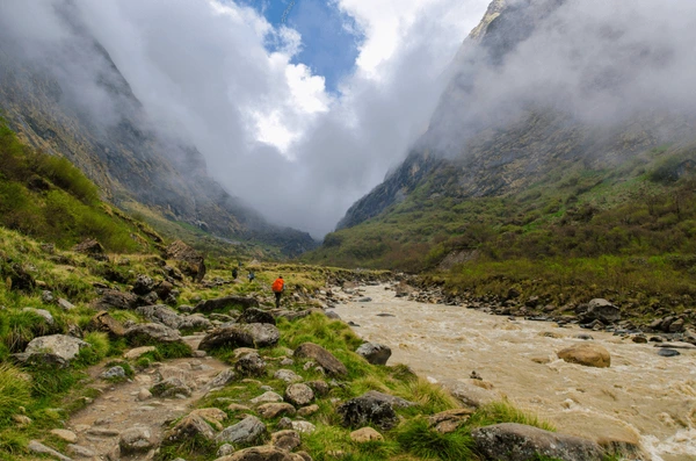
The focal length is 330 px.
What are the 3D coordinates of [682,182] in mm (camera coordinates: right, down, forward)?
(64171, -9120, 63312)

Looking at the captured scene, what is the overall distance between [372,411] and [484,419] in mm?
2119

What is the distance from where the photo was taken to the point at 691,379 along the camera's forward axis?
12492mm

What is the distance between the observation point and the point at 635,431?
859 centimetres

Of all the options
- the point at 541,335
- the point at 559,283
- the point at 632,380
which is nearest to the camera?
the point at 632,380

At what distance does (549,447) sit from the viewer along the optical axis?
5.12 meters

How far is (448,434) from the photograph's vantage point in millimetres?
5523

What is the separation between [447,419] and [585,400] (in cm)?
795

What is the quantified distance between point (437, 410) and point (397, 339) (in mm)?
12875

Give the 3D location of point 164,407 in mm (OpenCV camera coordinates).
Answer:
(-3587, 3440, 6441)

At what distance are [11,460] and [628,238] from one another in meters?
54.2

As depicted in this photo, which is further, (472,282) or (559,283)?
(472,282)

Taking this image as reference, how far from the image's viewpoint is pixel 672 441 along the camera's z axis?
27.4 feet

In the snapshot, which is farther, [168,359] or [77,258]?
[77,258]

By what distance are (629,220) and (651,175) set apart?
42.6m

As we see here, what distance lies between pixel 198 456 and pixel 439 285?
54.1 m

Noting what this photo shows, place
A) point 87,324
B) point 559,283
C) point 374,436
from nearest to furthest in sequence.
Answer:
point 374,436 < point 87,324 < point 559,283

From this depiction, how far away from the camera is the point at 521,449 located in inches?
201

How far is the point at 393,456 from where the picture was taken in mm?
5207

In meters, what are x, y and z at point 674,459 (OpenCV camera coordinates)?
(7.49, 5.24, 7.57)

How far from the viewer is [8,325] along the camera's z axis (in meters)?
6.82

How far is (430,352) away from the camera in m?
17.1

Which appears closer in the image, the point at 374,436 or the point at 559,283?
the point at 374,436
